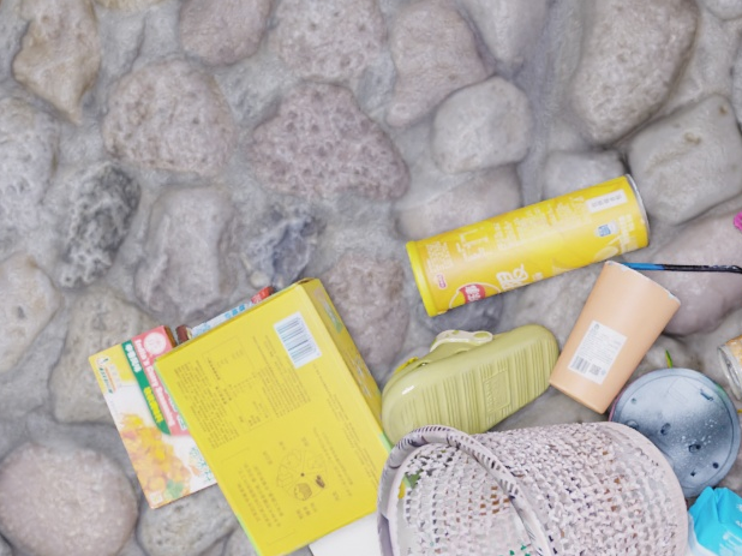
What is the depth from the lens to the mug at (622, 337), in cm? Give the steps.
Edge pixels: (646, 275), (573, 399)
Real size across the view ≈ 13.0 cm
Apparent size = √((646 − 573)² + (399 − 275)²) = 144 px
Focal length ≈ 1100 px
Distance from the camera = focal length × real size ÷ apparent size = 1100 × 13.0 ÷ 144 = 99.3 cm
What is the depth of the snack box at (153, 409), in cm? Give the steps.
Edge pixels: (129, 340), (192, 494)
Real size across the view ≈ 15.6 cm
Apparent size = √((192 − 129)² + (494 − 340)²) = 166 px
Distance from the camera = focal length × real size ÷ apparent size = 1100 × 15.6 ÷ 166 = 103.4 cm
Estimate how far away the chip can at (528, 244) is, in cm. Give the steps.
Edge pixels: (416, 283), (646, 211)
Real size across the view ≈ 21.9 cm
Apparent size = √((646 − 416)² + (283 − 211)²) = 241 px
Distance from the camera = focal length × real size ÷ apparent size = 1100 × 21.9 ÷ 241 = 100.0 cm
